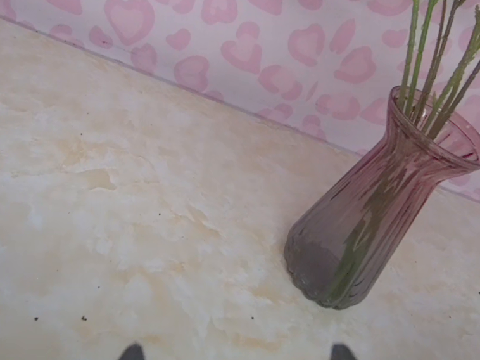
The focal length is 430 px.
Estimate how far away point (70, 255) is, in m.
0.381
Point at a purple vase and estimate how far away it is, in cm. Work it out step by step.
Pixel: (385, 208)
Opposite edges: (294, 284), (449, 116)
Size in pixels = sqrt((449 - 294)^2 + (284 - 116)^2) = 229 px
Real size ≈ 22.1 cm
Distance = focal length * real size / size in pixels = 430 * 22.1 / 229 = 41.5 cm
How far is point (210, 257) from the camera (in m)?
0.441
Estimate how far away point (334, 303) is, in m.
0.443
